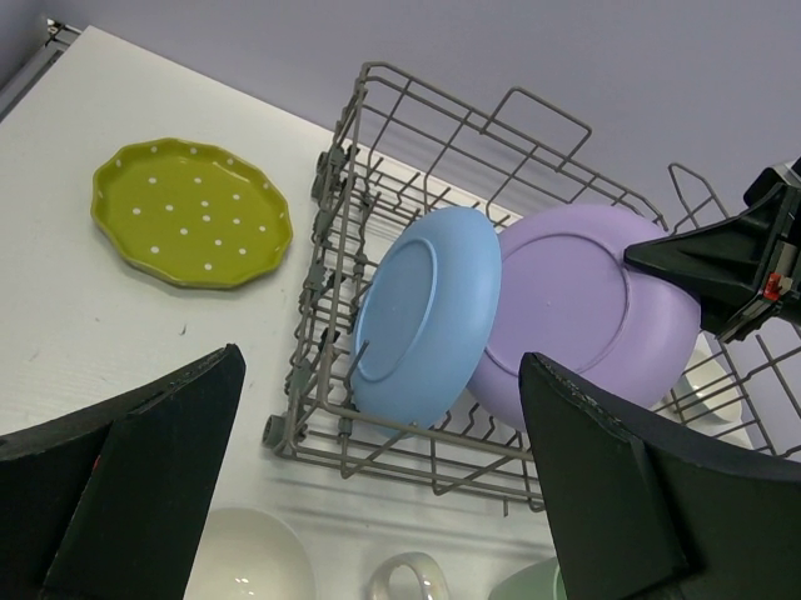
1. Where would you grab the white bowl at (252, 556), its right or left side, to pull it out toward the nearest side edge of the image?
1) left
2) right
1)
2. Which way should the wrist camera pan, left or right, to push the white bowl at (252, 556) out of the image soonest?
1) left
2) right
2)
